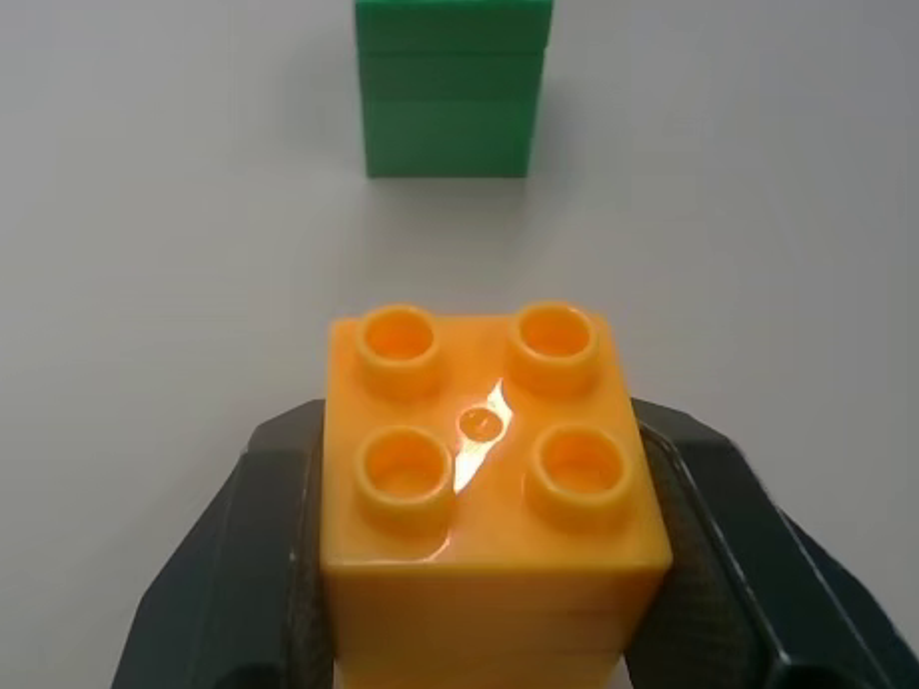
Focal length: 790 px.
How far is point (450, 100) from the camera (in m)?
0.140
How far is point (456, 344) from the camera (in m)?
0.087
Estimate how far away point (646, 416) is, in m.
0.085
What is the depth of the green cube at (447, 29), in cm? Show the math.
True span ≈ 3.2 cm
Edge pixels: (356, 29), (550, 29)
Span in the image = 550 - 356 = 194 px
Distance from the camera = focal length · true span / span in the image = 790 · 3.2 / 194 = 13.0 cm
